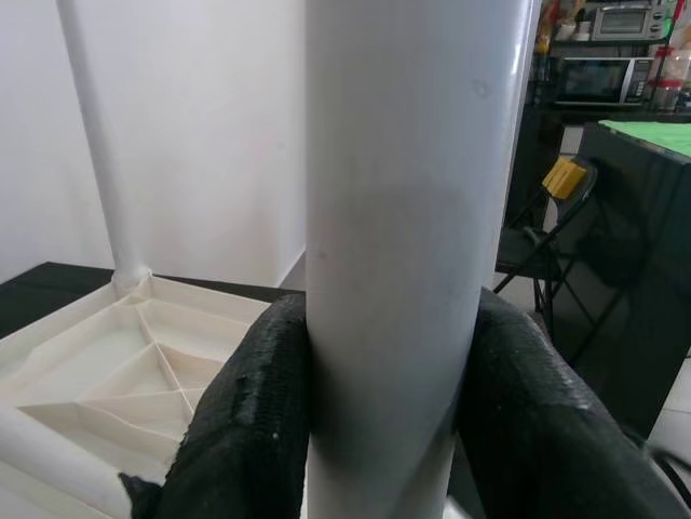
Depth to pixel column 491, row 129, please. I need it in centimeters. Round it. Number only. 6
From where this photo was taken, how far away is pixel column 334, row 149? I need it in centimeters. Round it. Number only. 6
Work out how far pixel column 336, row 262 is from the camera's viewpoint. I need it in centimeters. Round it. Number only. 7
